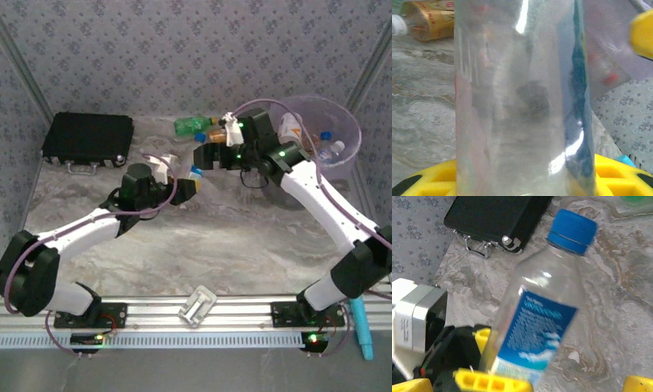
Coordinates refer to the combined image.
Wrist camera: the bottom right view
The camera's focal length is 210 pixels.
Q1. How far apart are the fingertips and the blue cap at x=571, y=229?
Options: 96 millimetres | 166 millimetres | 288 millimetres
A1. 96 millimetres

